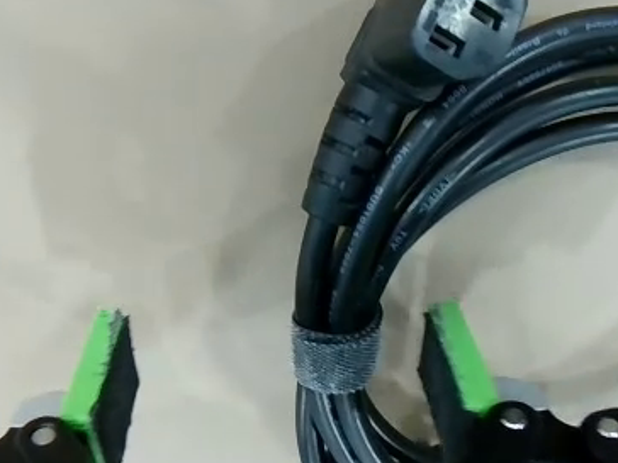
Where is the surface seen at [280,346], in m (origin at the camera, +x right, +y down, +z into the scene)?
(-0.007, 0.032, 0.166)

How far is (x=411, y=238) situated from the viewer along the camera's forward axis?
0.12 metres

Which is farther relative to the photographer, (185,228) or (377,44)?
(185,228)

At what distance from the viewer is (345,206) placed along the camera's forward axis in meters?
0.12

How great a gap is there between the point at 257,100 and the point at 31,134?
0.05 meters

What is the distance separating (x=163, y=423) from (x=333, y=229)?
9.7cm

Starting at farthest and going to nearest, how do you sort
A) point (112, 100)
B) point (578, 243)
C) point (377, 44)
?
point (578, 243) → point (112, 100) → point (377, 44)

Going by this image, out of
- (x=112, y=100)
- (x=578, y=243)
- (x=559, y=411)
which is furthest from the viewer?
(x=559, y=411)

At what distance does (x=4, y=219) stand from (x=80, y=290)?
1.09 inches

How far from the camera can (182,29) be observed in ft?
0.40

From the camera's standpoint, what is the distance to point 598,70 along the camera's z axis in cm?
12.0

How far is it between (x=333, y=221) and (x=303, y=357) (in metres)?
0.03

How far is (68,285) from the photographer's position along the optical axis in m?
0.15

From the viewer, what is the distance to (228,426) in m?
0.18

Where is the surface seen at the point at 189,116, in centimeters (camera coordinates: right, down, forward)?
(-2.6, -2.5, 13.3)

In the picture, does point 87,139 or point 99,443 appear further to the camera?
point 87,139

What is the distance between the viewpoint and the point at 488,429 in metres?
0.10

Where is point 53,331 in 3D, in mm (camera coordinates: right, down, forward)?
(-71, 29, 162)

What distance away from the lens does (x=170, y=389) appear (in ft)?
0.57

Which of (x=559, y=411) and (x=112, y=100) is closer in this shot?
(x=112, y=100)

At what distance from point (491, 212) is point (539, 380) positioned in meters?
0.07

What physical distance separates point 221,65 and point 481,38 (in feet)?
0.20

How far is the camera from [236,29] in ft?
0.41
